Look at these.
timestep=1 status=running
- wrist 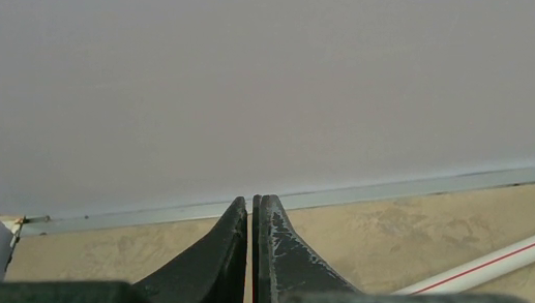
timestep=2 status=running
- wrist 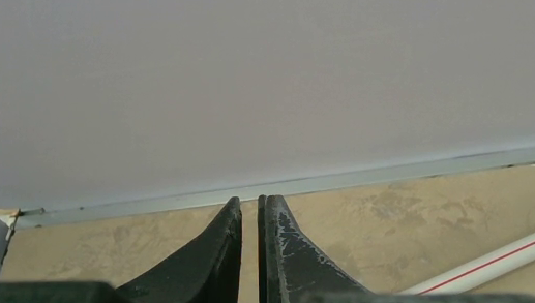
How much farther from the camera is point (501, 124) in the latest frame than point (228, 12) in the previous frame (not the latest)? 0.144m
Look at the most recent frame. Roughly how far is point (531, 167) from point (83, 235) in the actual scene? approx. 0.582m
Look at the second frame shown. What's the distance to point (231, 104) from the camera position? approx. 0.483m
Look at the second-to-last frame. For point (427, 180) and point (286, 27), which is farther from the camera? point (427, 180)
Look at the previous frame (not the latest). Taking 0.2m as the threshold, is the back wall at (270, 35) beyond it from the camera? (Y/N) Y
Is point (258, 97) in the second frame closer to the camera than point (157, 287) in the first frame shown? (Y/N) N
